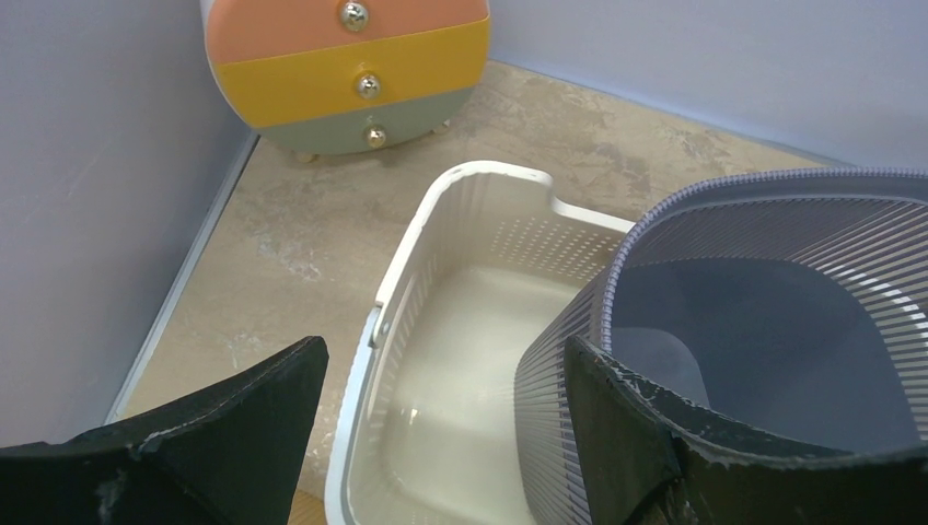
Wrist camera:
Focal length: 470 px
Q: How much lateral travel brings the tool tip in line with the basket @ (503, 251)?
[a] right 0.039 meters
[b] left 0.039 meters
A: a
Q: Left of the end effector or right of it, where's the grey ribbed plastic bin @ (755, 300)?
[a] left
[b] right
A: b
Q: find the forward offset of the basket @ (503, 251) from the fingertips along the approach axis
[a] 0.232 meters
[b] 0.117 meters
A: a
